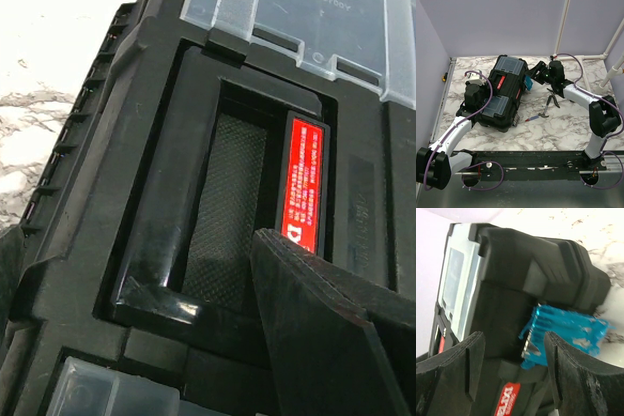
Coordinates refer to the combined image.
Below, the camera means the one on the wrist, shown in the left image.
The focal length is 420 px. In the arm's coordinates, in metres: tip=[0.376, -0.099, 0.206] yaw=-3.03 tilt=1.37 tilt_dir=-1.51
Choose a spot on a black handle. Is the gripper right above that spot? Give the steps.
Black handle: pixel (166, 215)
Where the gripper would land: (139, 240)
Offset right in the image ≈ 0.009 m
Offset up in the image ≈ 0.010 m
Image right, in the arm's axes = (cos(yaw), sin(yaw)) = (cos(-3.03), sin(-3.03)) = (-0.994, -0.111)
Image up, in the arm's axes = (-sin(yaw), cos(yaw)) = (0.111, -0.994)
Move = offset right · image right + offset up · image up = 0.009 · (-0.994, -0.111) + 0.010 · (0.111, -0.994) = (-0.008, -0.011) m
New position = tip + move = (0.376, -0.099) + (-0.008, -0.011) = (0.368, -0.110) m
Length of the move = √((-0.008)² + (-0.011)²) = 0.014 m
Lined up (within 0.02 m)? 0.014 < 0.02, so yes
